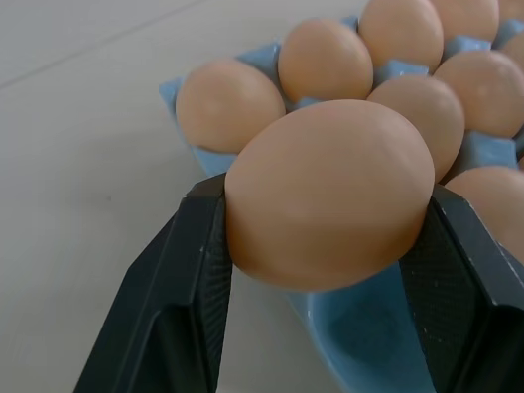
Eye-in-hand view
width (the egg @ (328, 190)) = 0.042 m
